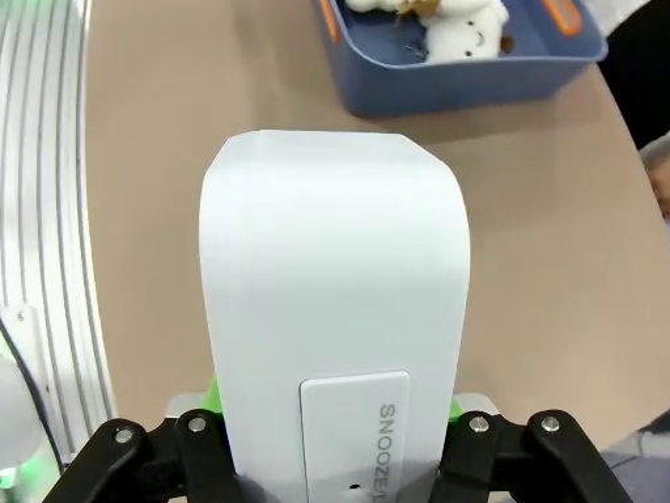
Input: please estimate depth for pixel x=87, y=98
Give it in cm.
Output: 41.2
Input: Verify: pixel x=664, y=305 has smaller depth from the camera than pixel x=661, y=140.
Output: Yes
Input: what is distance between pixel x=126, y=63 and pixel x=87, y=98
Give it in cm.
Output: 5.5
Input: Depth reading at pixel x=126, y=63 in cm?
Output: 42.7
